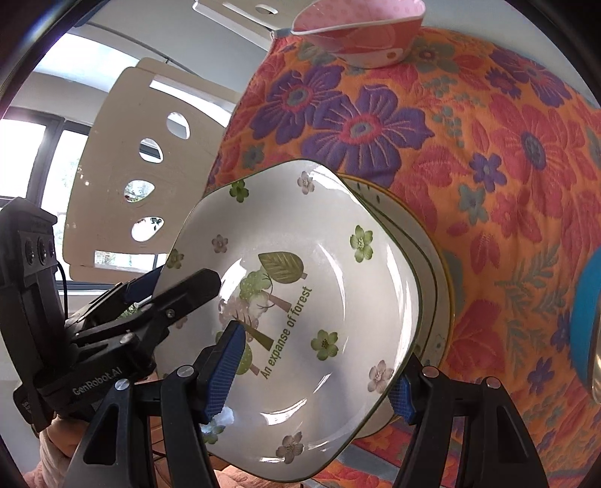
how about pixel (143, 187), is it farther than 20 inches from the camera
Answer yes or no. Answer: no
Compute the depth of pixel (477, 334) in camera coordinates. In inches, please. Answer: 4.8 inches
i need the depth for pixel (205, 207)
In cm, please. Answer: 17.1 centimeters
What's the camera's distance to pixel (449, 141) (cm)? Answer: 12.8 centimeters
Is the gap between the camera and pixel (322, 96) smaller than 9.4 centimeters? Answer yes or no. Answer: no
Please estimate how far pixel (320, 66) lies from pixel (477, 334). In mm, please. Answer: 273 millimeters
